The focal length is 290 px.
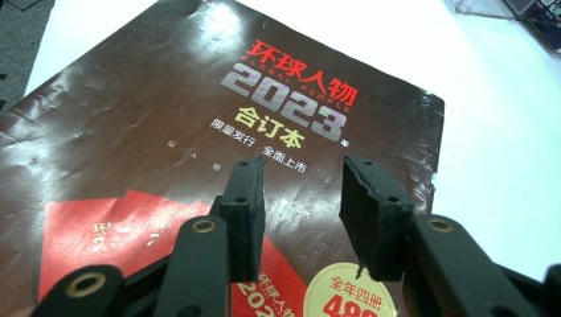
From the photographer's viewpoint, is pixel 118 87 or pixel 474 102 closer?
pixel 118 87

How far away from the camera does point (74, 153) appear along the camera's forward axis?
0.421 ft

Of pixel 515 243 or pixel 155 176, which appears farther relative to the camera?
pixel 515 243

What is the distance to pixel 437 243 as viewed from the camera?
6.2 centimetres

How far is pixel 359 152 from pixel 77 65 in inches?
6.25

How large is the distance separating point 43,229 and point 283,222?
99 mm

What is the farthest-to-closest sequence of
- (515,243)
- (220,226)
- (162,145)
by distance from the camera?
(515,243) > (162,145) > (220,226)

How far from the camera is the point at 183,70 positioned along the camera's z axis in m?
0.165

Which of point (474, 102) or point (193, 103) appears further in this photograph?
point (474, 102)

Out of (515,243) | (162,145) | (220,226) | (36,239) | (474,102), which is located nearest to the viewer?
(220,226)

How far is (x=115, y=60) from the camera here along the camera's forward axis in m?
0.156

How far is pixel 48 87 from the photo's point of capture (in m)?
0.136

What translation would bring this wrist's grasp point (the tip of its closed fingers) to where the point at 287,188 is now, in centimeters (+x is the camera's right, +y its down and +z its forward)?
(-0.6, 0.7, 3.3)

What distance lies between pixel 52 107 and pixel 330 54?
0.549 ft

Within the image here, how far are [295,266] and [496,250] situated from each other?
11.7 cm

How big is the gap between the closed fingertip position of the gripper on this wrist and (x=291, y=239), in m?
0.037

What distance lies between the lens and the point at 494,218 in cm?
16.8

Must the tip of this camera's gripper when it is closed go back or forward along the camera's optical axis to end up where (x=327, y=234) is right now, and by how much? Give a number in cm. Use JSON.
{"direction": "forward", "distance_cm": 2.6}

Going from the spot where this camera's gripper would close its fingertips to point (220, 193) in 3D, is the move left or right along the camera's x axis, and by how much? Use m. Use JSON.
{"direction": "left", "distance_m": 0.038}

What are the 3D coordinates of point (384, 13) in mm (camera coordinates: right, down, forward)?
(93, -129, 253)

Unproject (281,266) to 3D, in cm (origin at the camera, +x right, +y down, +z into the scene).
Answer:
(0.0, 4.8, 12.7)

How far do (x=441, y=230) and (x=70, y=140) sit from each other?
15.0 centimetres

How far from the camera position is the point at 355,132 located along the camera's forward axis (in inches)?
6.89

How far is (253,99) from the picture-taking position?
167mm

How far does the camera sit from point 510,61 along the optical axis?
0.261m

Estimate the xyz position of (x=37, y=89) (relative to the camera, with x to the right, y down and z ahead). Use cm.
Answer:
(-11.4, -3.3, 13.4)

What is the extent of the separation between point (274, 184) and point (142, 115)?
76 millimetres
